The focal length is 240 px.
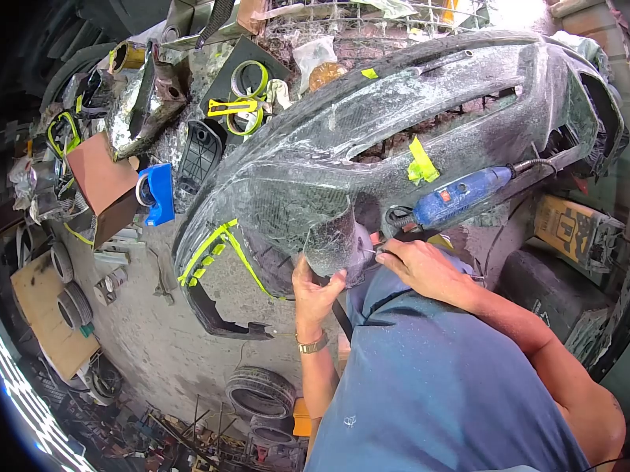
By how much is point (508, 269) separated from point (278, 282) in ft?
5.163

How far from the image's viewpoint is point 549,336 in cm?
20.9

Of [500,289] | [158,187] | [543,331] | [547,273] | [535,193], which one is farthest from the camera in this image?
[500,289]

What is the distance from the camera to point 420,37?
34.8 cm

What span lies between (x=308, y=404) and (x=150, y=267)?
199.2 centimetres

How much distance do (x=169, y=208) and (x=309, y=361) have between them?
552mm

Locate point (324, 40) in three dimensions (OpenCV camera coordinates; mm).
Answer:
(4, -412, 388)

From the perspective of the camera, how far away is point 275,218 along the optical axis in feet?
1.390

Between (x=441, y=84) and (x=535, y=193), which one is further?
(x=535, y=193)

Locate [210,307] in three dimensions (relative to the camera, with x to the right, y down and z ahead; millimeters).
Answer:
(-367, 247, 761)

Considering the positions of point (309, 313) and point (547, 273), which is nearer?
point (309, 313)

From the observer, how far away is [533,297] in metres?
0.931

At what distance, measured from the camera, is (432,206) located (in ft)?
1.090

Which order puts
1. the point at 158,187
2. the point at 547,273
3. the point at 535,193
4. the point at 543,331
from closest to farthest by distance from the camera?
the point at 543,331, the point at 158,187, the point at 547,273, the point at 535,193

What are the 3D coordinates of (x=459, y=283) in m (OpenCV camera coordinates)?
(0.196, 0.067, 0.284)

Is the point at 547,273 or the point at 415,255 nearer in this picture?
the point at 415,255

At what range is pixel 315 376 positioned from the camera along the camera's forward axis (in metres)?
0.357

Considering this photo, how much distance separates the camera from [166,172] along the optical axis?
1.839ft

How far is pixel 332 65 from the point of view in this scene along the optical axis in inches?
14.23

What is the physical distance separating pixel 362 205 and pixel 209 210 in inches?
11.56

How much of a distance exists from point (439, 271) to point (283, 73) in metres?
0.473

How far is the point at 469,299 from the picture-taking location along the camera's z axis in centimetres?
27.4

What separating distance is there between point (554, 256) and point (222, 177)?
1779 millimetres
